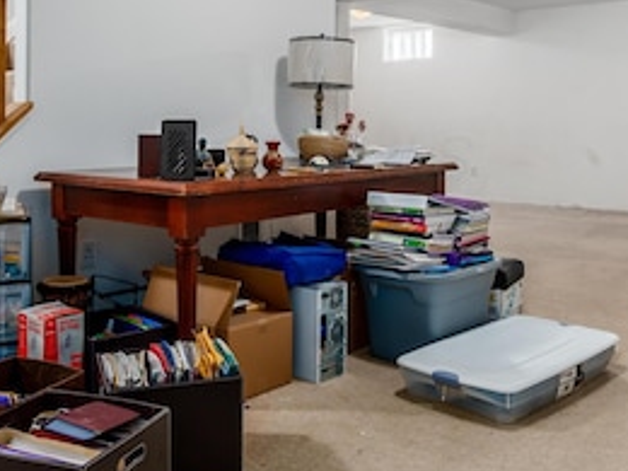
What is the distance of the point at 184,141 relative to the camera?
2.55 meters

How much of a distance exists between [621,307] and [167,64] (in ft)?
8.09

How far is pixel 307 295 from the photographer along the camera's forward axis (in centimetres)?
279

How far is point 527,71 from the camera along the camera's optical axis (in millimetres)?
8352

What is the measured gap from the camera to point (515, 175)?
8576 mm

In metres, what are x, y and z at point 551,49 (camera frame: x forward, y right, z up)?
(8.13, 2.59, 2.04)

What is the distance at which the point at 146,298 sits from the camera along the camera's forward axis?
290cm

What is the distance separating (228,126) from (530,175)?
5.54 metres

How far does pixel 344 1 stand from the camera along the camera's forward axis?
5.92 metres

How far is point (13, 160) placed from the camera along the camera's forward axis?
2.86m

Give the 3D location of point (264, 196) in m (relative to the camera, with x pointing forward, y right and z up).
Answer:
(2.74, -0.18, 0.15)

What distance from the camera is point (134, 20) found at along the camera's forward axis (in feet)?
10.5

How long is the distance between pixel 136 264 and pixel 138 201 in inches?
33.1

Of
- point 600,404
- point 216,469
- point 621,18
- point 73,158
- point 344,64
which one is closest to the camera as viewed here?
point 216,469

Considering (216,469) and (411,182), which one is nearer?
(216,469)

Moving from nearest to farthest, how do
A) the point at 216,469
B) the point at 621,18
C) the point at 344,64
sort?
the point at 216,469 < the point at 344,64 < the point at 621,18

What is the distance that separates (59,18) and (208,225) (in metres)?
1.13

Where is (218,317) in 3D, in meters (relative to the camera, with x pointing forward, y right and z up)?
(2.57, -0.32, -0.26)

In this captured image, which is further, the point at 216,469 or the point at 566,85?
the point at 566,85

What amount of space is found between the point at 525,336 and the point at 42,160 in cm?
195

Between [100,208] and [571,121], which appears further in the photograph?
[571,121]

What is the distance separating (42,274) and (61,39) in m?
0.93

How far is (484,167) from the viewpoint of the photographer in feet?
28.8
